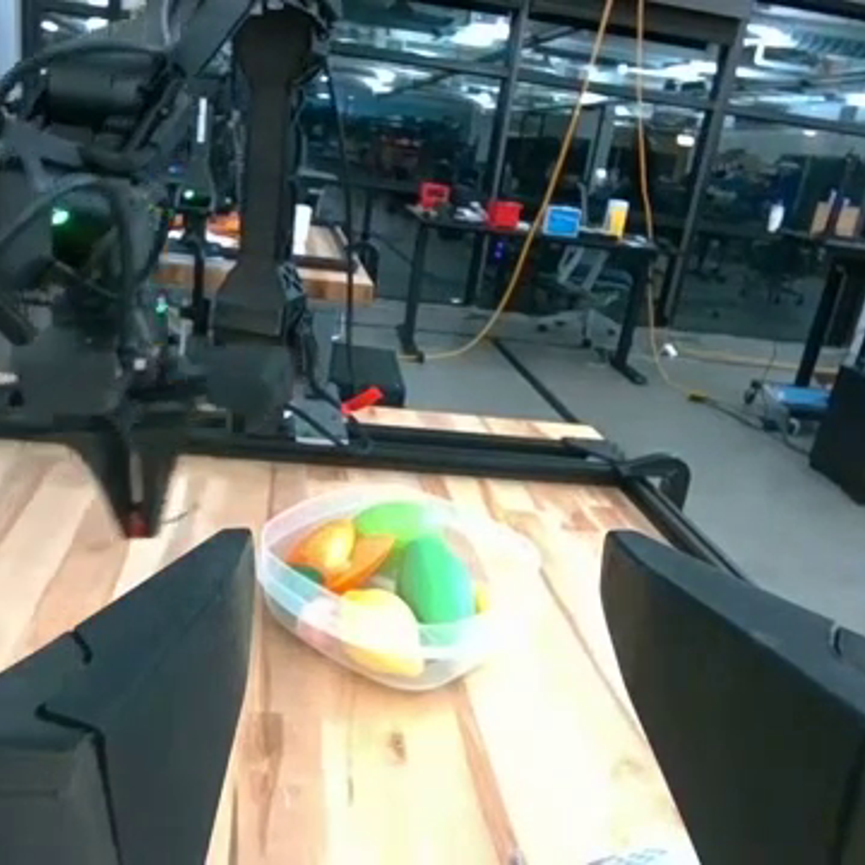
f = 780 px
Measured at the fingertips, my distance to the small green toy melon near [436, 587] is 14 inches.
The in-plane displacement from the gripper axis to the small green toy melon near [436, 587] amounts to 1 inch to the right and 8 inches down.
